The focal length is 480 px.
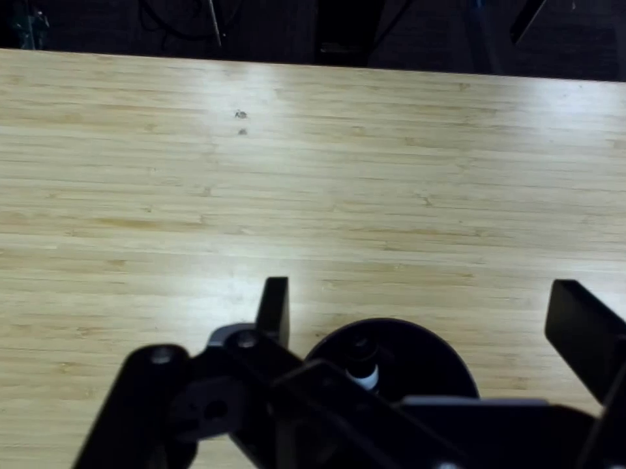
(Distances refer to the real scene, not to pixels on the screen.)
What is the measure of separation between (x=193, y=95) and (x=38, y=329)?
20.1cm

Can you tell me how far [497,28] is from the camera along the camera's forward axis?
1252 millimetres

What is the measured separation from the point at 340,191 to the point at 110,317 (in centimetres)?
18.6

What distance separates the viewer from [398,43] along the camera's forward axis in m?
1.24

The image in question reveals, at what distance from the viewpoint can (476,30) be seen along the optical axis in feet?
4.10

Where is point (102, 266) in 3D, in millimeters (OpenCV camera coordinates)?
(-149, 23, 345)

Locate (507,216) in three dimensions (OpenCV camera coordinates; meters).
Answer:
(0.147, -0.014, 0.356)

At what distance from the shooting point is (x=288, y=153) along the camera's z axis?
0.36 meters

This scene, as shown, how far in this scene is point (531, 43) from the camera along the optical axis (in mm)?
1241

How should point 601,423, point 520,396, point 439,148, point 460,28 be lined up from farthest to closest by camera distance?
point 460,28 > point 439,148 > point 520,396 > point 601,423

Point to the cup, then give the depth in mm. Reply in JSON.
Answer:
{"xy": [423, 364], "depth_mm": 244}

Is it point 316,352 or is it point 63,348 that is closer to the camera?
point 316,352

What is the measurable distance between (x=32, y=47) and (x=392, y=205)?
43.69 inches

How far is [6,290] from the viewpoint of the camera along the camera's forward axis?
342 millimetres

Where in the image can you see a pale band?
(364, 376)

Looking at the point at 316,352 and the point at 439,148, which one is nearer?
the point at 316,352

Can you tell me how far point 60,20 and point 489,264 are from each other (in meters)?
1.23

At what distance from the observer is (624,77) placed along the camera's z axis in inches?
47.91

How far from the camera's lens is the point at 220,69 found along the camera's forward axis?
37.3 cm
